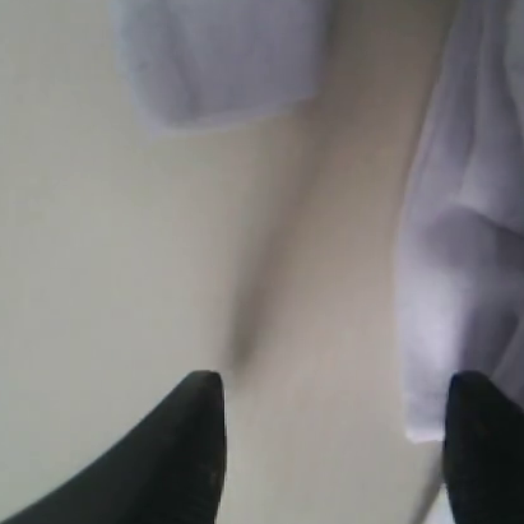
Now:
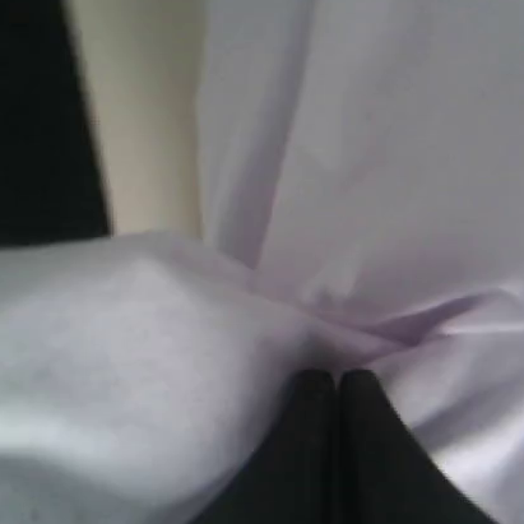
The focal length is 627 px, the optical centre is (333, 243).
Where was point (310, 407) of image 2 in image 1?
on the gripper
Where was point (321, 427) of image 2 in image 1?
on the gripper
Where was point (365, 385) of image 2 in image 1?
on the gripper
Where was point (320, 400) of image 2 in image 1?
on the gripper
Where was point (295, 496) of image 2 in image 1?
on the gripper
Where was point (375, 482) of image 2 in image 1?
on the gripper
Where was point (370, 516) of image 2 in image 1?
on the gripper
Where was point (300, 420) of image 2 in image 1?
on the gripper
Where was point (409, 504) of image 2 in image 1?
on the gripper
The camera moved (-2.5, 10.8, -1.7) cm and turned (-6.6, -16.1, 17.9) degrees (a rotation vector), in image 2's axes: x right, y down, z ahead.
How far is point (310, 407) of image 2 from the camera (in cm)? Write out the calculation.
Same point in image 1: it moves with the camera, so can't triangulate
Depth ≈ 9.9 cm
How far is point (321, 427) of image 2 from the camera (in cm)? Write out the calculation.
Same point in image 1: it moves with the camera, so can't triangulate
Depth ≈ 9.4 cm
